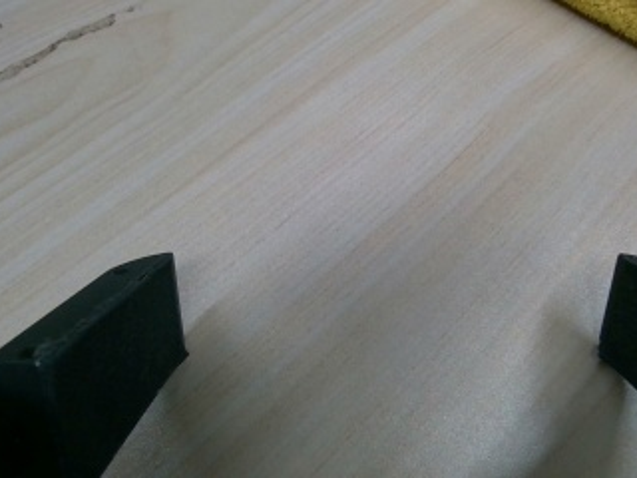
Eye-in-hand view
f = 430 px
Query: Range to the spot at [150, 70]? Use a full sentence.
Result: Relative to the camera, the spot at [150, 70] sits at a depth of 13.9 cm.
Query: Find the distance between the spot at [160, 64] and the camera. Use a full sentence.
Result: The spot at [160, 64] appears at a camera distance of 14.0 cm.
Query: Tell me how far it is between the spot at [200, 140] and the spot at [345, 60]. Use a full sentence.
Result: As the crow flies, the spot at [200, 140] to the spot at [345, 60] is 5.2 cm.
Query: Please tell me the depth of the spot at [512, 451] as seen from the camera. Use a full sentence.
Result: The depth of the spot at [512, 451] is 8.3 cm.
Query: Determine whether the spot at [142, 317] is located at a distance greater than 10 cm from the camera.
Result: nope
Query: how far between the spot at [142, 317] and the spot at [150, 70]
Use a full sentence.
Result: In the real scene, the spot at [142, 317] and the spot at [150, 70] are separated by 9.7 cm, point to point.
Query: Which of these is closer to the viewer: the spot at [321, 419] or the spot at [345, 60]? Use a full sentence.
Result: Of the spot at [321, 419] and the spot at [345, 60], the camera is closer to the spot at [321, 419].
Query: Depth to the spot at [200, 140], please. Use a full sentence.
Result: Measured from the camera, the spot at [200, 140] is 12.5 cm away.
